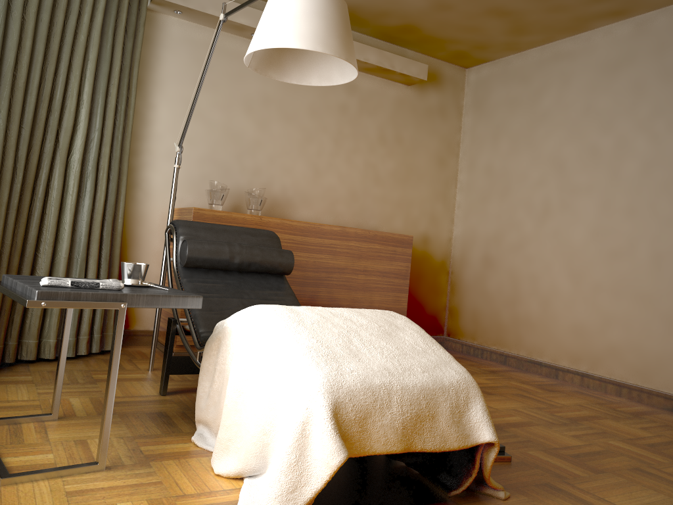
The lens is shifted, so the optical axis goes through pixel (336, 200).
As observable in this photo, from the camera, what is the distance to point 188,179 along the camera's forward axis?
3.90 meters

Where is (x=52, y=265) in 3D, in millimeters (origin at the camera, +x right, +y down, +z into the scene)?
(-1489, 344, 3041)

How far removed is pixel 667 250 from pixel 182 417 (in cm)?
291

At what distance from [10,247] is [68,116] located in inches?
29.5

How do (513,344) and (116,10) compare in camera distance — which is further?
(513,344)

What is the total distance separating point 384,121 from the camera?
4.75 meters

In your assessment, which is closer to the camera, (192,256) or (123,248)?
(192,256)

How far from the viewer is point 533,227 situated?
4359mm

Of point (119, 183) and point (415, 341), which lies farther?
point (119, 183)

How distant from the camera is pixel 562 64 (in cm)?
434

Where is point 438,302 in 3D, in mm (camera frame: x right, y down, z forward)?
(878, 876, 4989)

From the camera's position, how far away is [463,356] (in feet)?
15.1

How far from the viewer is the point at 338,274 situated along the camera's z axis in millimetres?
3968

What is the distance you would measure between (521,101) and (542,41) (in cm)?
48

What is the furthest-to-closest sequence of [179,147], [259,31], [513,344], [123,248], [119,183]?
[513,344] > [123,248] > [119,183] > [179,147] > [259,31]

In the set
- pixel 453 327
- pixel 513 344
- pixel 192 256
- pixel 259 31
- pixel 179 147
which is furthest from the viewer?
pixel 453 327

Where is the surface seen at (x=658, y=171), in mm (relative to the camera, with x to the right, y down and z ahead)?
(1996, -179, 3601)

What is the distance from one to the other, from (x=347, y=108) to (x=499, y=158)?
1.32 meters

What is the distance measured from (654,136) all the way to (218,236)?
276 cm

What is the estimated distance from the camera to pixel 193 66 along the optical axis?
12.9 ft

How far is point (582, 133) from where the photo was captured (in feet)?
13.5

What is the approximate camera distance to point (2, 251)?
105 inches

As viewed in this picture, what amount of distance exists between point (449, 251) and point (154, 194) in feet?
8.41
